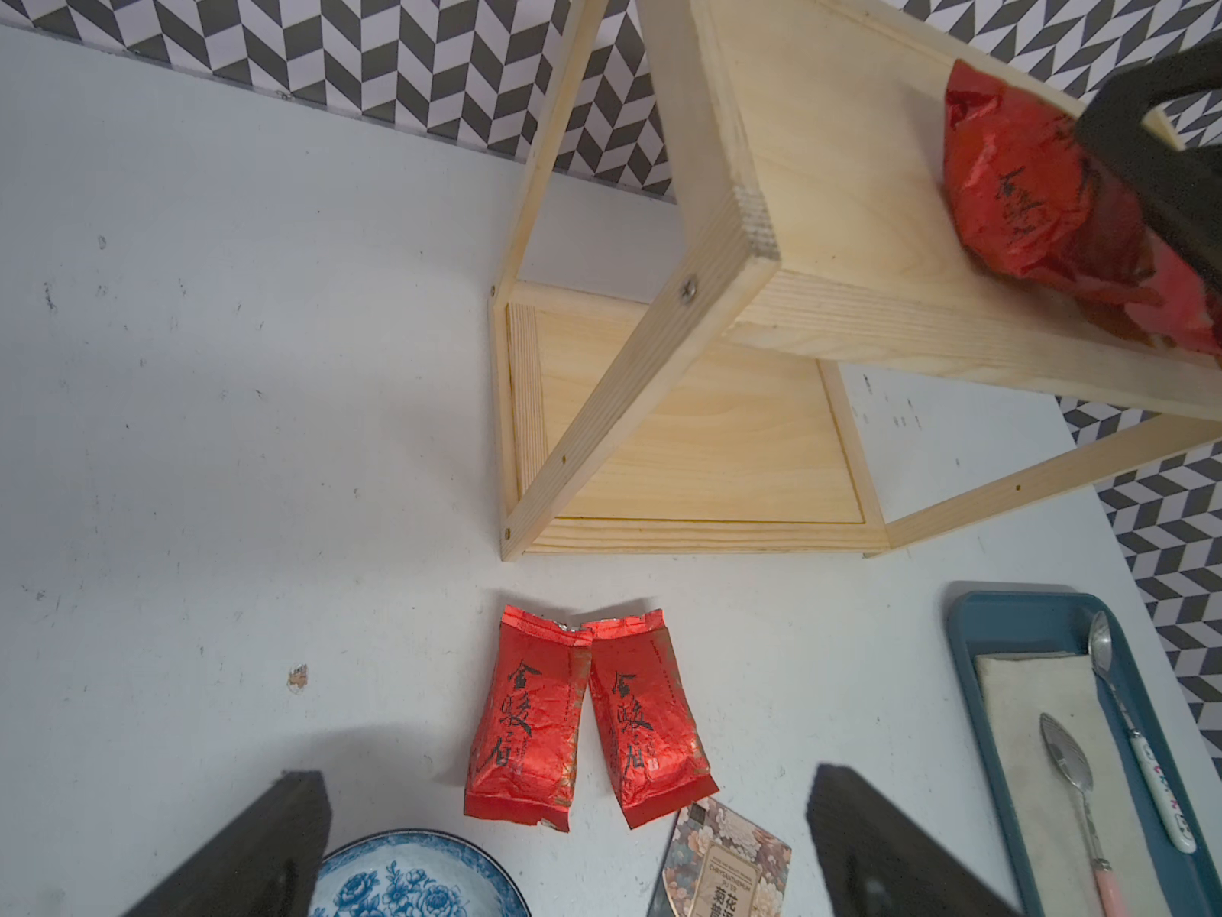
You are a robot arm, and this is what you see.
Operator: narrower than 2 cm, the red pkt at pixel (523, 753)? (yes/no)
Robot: No.
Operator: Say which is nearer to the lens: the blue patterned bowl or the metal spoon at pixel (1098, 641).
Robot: The blue patterned bowl.
